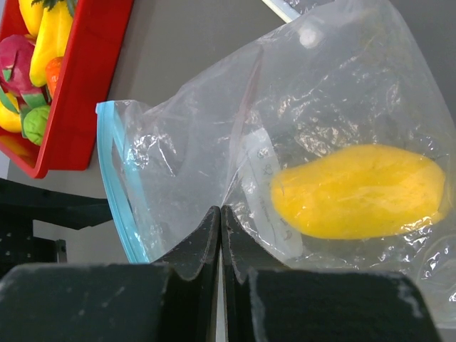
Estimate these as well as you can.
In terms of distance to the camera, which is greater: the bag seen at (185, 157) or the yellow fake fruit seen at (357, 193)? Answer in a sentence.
Out of the bag seen at (185, 157) and the yellow fake fruit seen at (357, 193), the one further from the camera is the bag.
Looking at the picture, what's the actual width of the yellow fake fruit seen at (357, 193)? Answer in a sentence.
A grasp on the yellow fake fruit seen at (357, 193) requires a jaw opening of about 6.9 centimeters.
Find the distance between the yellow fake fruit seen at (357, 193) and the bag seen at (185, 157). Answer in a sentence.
The segment joining the yellow fake fruit seen at (357, 193) and the bag seen at (185, 157) has a length of 19.1 centimeters.
